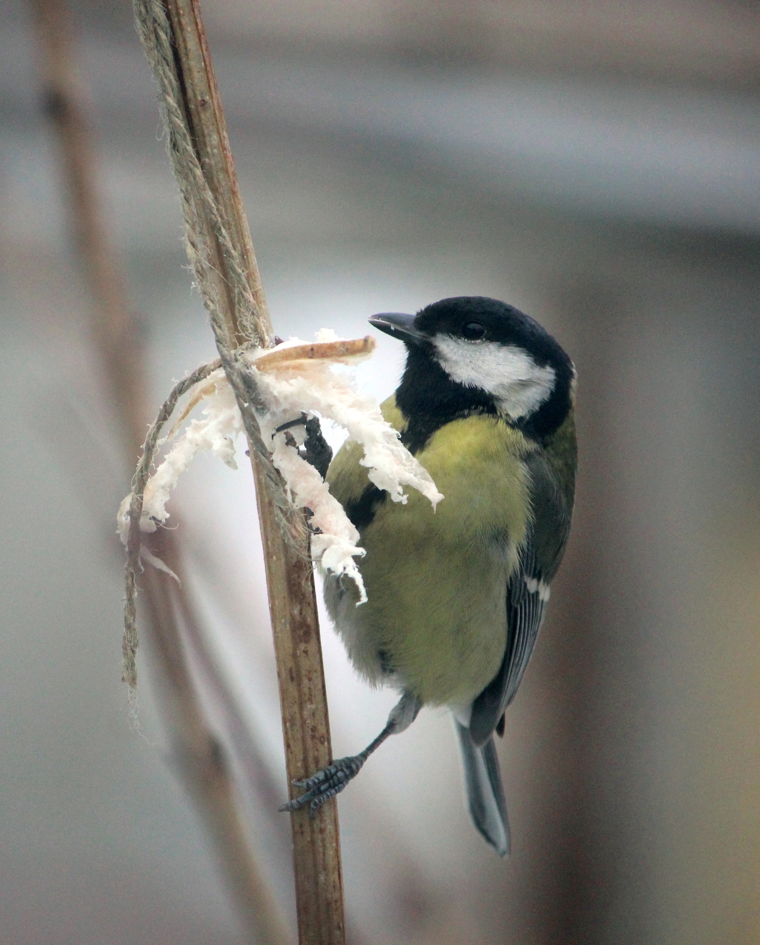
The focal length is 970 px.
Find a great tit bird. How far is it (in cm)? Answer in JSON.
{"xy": [472, 535], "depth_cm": 20.4}
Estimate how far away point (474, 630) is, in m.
0.21
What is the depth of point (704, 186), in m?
0.29
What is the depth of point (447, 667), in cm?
22.0
